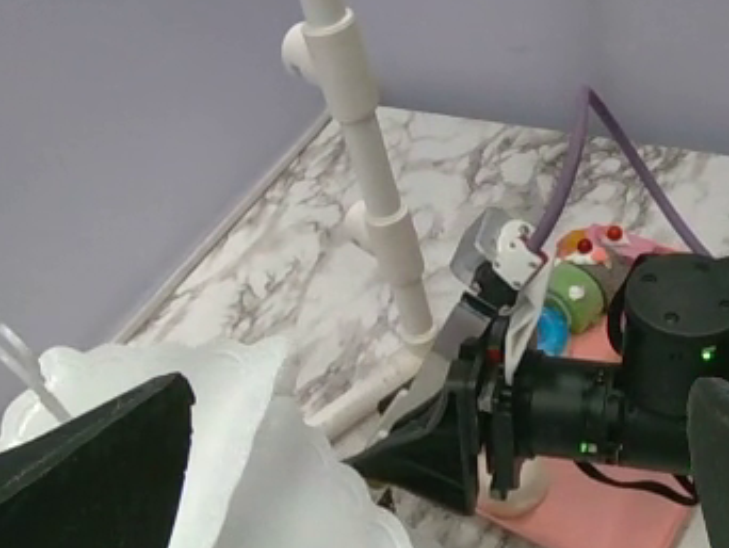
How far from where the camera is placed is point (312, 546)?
1.586 ft

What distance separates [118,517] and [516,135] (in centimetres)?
85.8

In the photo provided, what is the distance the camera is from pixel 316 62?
1.730 feet

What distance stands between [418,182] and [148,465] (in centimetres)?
80.2

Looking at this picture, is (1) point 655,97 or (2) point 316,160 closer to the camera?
(1) point 655,97

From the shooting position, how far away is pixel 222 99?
93.8 centimetres

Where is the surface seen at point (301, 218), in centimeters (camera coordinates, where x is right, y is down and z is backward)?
(-6.6, -6.0, -93.0)

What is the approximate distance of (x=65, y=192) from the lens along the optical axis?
2.635 feet

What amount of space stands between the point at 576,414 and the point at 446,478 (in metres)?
0.087

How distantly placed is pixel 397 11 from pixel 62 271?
46.8cm

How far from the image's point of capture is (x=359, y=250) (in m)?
0.865

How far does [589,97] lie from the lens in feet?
2.860

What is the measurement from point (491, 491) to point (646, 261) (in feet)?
0.534

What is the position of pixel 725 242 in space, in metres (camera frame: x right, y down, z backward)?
(0.334, -0.030, -0.737)

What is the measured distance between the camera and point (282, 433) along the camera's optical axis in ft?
1.762

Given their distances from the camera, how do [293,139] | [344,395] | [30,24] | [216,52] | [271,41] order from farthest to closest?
[293,139], [271,41], [216,52], [30,24], [344,395]

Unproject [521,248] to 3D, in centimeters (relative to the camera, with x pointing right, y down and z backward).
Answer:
(7.8, -1.3, -40.7)

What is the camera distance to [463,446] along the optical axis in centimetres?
44.0

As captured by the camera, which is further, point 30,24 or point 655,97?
point 655,97

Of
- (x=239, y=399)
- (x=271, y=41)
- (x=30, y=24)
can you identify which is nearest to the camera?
(x=239, y=399)

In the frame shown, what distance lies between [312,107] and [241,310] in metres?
0.326

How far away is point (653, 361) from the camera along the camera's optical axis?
0.379m
